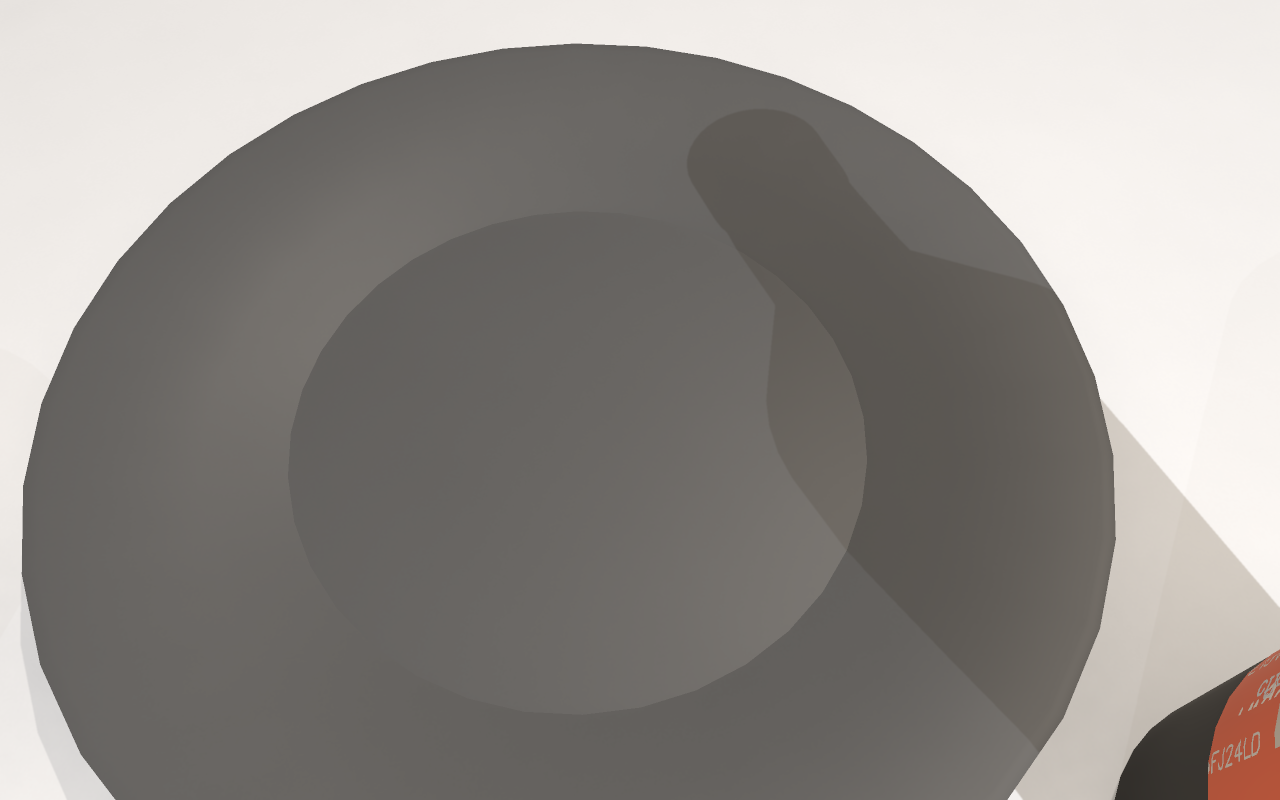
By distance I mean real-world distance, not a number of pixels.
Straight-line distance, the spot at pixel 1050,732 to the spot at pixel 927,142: 0.184 m.
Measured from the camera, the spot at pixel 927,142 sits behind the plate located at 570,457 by 0.065 m.
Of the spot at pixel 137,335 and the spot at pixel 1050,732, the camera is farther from the spot at pixel 137,335.
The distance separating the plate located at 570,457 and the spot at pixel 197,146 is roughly 0.160 m.
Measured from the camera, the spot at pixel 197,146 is 0.304 m away.
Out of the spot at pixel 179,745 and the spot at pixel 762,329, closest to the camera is the spot at pixel 179,745.
